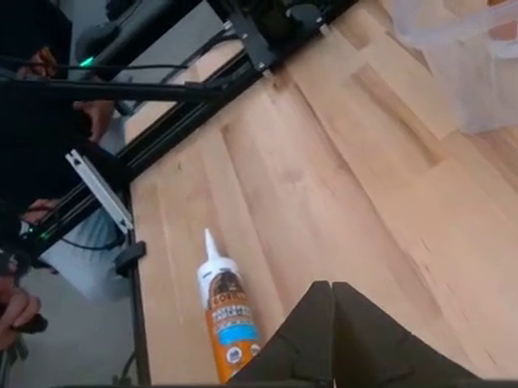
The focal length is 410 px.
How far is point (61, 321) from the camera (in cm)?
213.7
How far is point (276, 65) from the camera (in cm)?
62.9
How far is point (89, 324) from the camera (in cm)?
200.0
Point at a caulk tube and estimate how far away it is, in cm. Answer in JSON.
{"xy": [229, 316], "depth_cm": 41.7}
